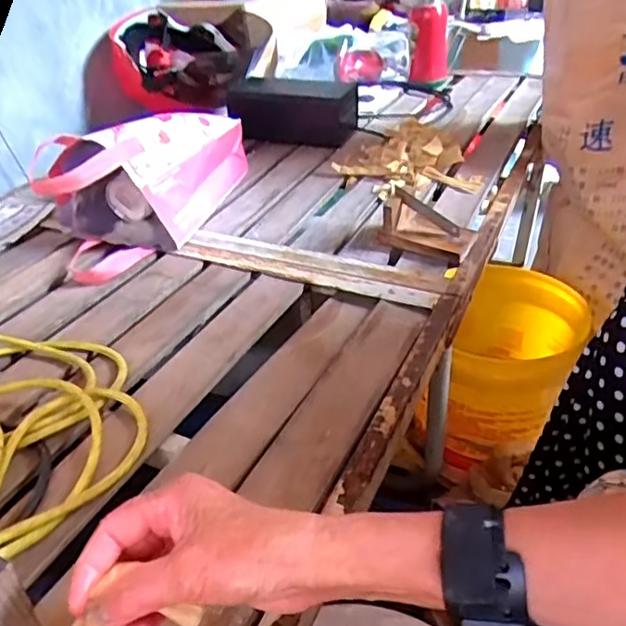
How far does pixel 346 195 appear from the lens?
85.2 centimetres

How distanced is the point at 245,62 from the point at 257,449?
911 mm

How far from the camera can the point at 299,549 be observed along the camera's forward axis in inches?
10.64

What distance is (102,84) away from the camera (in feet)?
4.196

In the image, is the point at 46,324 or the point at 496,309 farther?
the point at 496,309

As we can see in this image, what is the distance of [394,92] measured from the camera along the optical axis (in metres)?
1.215

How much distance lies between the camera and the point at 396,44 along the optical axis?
4.270ft

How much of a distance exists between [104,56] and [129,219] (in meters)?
0.565

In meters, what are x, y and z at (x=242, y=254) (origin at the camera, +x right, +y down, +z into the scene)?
(-0.091, -0.076, 0.762)

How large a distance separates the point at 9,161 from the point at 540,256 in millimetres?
998

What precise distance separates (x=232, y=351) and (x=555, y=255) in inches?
27.28

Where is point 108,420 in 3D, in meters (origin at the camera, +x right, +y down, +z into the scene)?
(-0.181, 0.096, 0.526)

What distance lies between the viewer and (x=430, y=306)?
64.5cm

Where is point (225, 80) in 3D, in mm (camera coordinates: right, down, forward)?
(-159, -424, 1078)

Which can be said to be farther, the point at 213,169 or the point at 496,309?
the point at 496,309

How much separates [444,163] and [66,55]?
2.432ft

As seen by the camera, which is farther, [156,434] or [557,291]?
[557,291]

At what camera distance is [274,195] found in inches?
34.70

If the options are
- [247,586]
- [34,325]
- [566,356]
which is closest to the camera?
[247,586]

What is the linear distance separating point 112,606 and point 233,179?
28.59 inches

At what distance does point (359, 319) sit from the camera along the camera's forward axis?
25.57 inches

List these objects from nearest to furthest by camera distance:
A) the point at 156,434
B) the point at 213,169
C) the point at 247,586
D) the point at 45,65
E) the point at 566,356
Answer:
the point at 247,586 → the point at 156,434 → the point at 566,356 → the point at 213,169 → the point at 45,65

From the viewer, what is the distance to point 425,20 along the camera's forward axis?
1095mm
